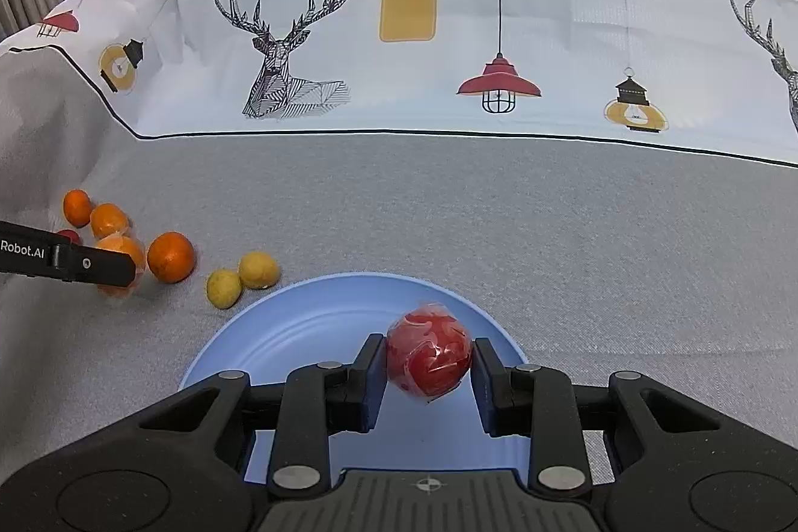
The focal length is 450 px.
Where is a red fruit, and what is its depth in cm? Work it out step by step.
Location: (429, 347)
Endpoints: (396, 322), (458, 384)
Apparent size = √((458 − 396)² + (384 − 322)²) = 88 px
Actual size ≈ 2.8 cm
Distance from the camera = focal length × actual size / apparent size = 450 × 2.8 / 88 = 14.3 cm
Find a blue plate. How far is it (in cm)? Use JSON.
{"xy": [315, 320], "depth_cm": 26.6}
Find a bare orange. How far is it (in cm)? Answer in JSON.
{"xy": [108, 220], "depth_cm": 32.3}
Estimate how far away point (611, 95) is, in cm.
41.4
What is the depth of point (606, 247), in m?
0.301
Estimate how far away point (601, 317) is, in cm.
26.5
